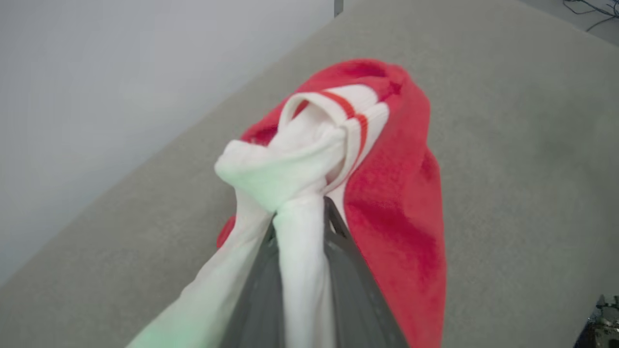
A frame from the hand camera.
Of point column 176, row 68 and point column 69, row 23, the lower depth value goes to point column 69, row 23.
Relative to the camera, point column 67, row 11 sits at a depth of 267 millimetres.
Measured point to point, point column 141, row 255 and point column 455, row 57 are 547 millimetres apart.
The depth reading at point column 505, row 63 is 385 millimetres.
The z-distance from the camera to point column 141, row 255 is 277 millimetres.
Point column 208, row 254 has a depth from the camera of 267 millimetres.
